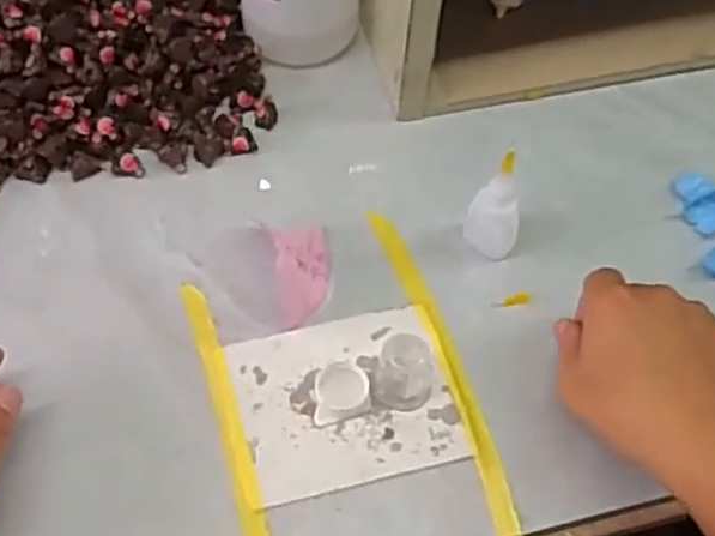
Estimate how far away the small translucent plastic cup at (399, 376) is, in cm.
51.4
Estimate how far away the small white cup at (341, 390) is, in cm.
52.2
